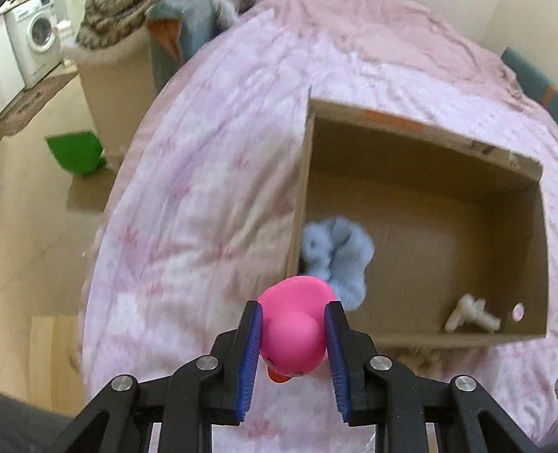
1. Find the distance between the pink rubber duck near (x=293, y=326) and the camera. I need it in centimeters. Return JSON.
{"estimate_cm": 11.1}
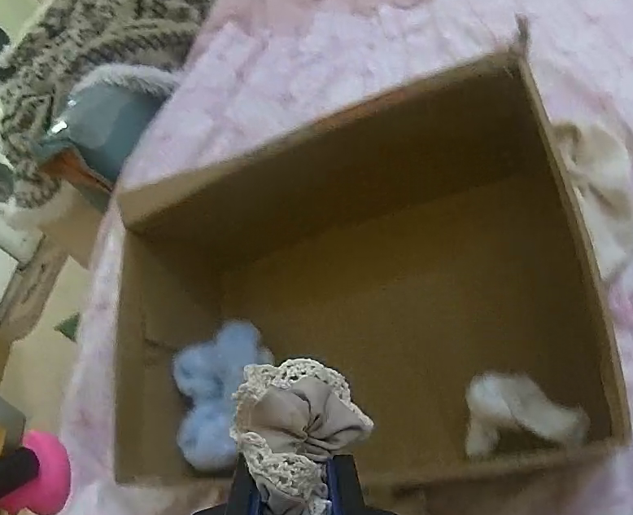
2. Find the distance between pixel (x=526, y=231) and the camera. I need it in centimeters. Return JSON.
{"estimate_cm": 29.3}
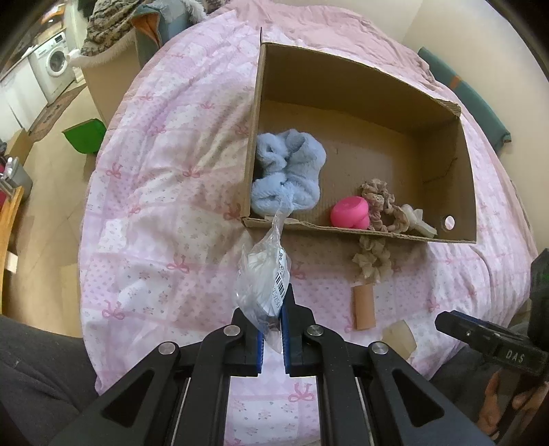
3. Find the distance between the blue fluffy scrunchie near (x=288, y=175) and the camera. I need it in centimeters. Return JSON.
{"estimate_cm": 20.4}
